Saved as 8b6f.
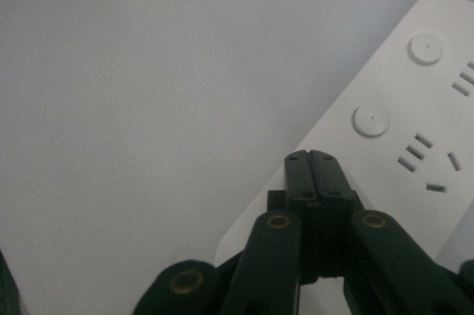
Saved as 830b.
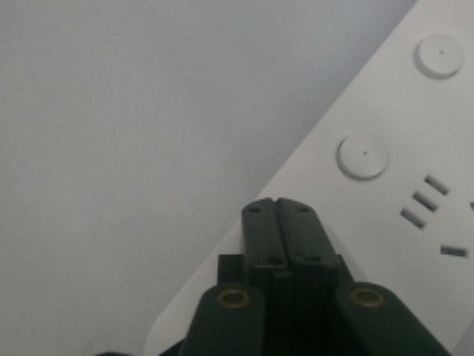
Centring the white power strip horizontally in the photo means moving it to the left.
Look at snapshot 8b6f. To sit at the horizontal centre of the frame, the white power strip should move left.
